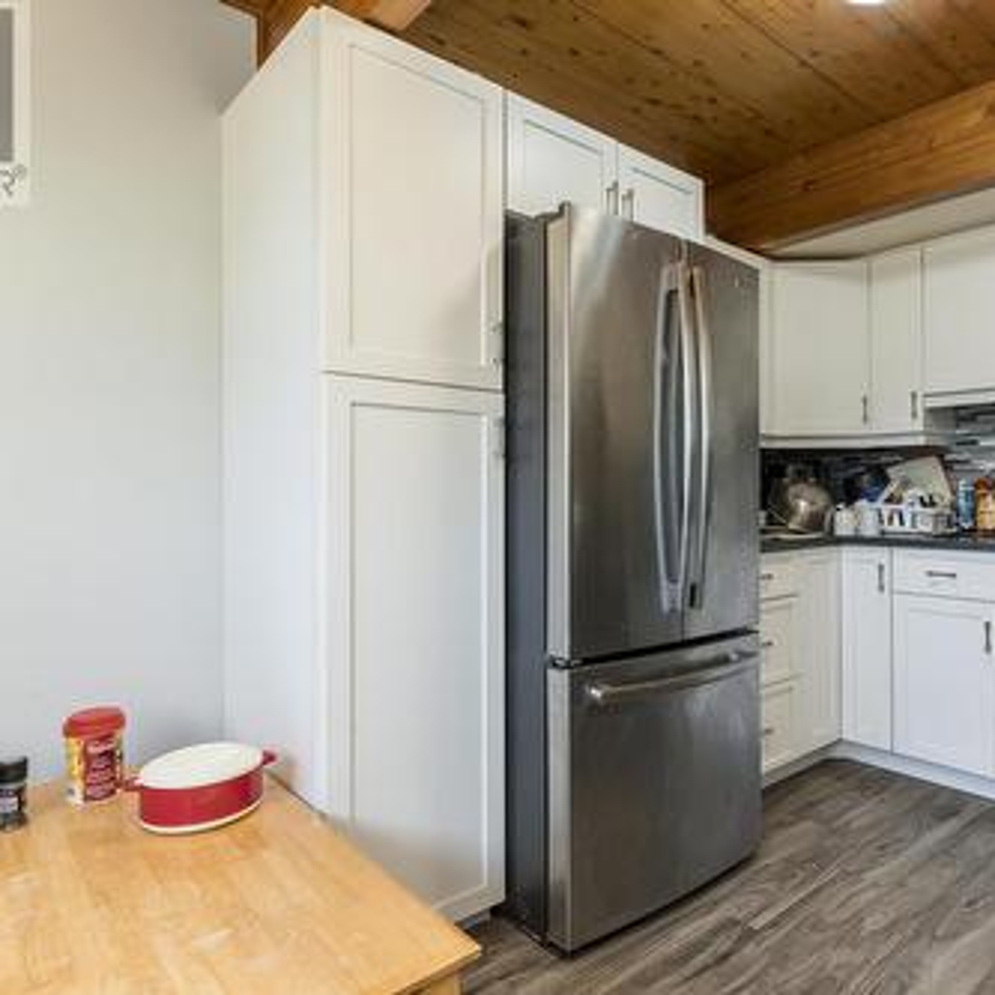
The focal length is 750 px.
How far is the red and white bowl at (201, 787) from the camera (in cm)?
152.1
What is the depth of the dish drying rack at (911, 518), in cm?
305.3
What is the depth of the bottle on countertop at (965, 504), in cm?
320.7
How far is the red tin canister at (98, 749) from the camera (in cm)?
163.7
